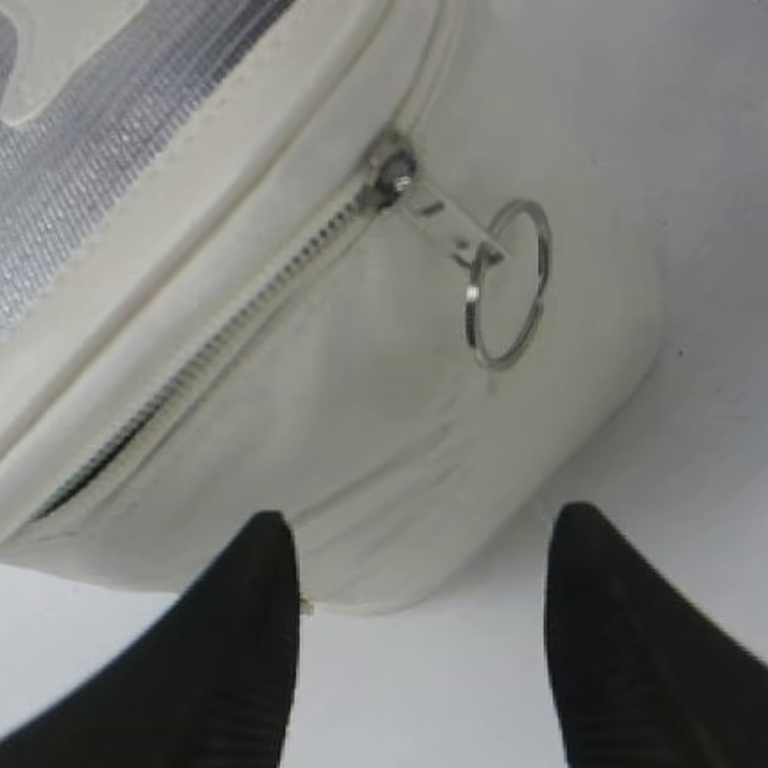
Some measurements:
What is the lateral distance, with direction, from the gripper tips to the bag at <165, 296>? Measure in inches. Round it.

left 1

